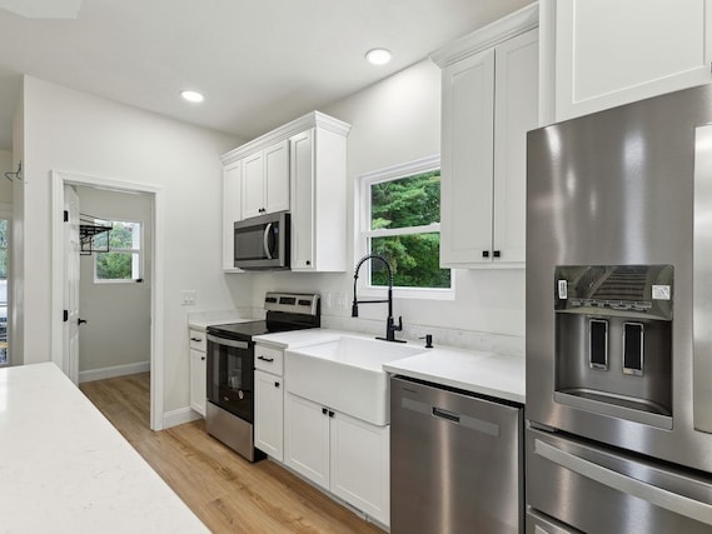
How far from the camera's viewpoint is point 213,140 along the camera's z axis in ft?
12.9

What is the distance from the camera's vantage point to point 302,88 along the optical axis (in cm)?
300

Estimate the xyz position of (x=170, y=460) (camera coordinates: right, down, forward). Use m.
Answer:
(-1.39, 1.46, 2.97)

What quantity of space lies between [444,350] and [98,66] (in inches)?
118

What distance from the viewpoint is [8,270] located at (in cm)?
476

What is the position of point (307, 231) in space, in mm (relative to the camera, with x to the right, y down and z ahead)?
(-369, -268, 2989)

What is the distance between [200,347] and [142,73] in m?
2.23

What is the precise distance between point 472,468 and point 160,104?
3.53m

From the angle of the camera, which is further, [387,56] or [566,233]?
[387,56]

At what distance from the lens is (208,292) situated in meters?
3.90

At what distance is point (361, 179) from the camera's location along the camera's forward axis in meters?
3.07

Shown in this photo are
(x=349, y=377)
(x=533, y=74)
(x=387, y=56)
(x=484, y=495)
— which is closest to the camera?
(x=484, y=495)

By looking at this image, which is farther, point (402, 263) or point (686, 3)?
point (402, 263)

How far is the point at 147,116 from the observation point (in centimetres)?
350

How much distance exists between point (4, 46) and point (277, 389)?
2768mm

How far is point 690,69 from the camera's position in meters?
1.12

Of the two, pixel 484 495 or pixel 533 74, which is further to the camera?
pixel 533 74

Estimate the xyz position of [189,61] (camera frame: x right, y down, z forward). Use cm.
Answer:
(-112, -138, 266)

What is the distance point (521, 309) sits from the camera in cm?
205

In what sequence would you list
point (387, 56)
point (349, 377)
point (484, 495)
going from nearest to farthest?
point (484, 495)
point (349, 377)
point (387, 56)

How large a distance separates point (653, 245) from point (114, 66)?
10.8 feet

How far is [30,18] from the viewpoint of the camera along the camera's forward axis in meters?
2.09

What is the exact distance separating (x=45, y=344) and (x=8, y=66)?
1.96 meters
